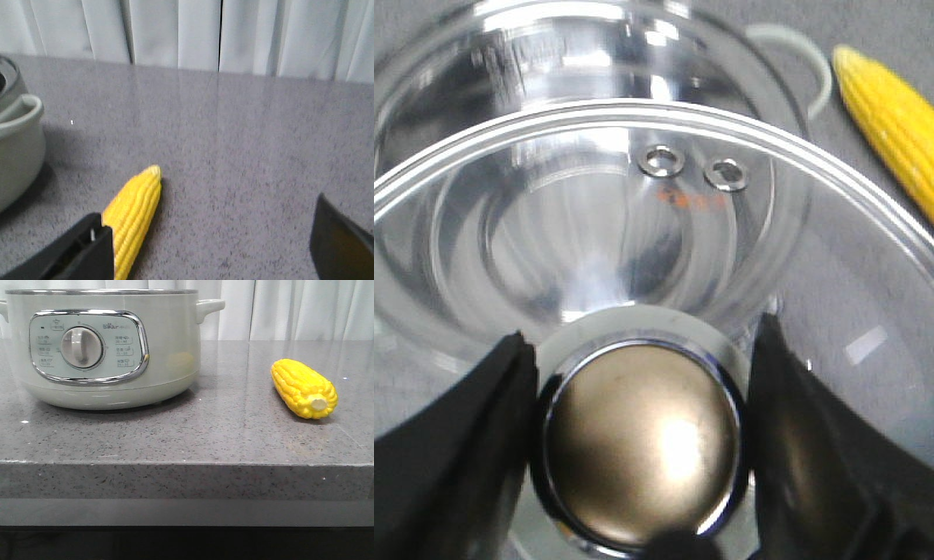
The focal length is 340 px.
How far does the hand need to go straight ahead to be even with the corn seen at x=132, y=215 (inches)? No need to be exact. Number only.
8
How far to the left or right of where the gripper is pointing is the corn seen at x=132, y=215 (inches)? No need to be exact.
3 to the left
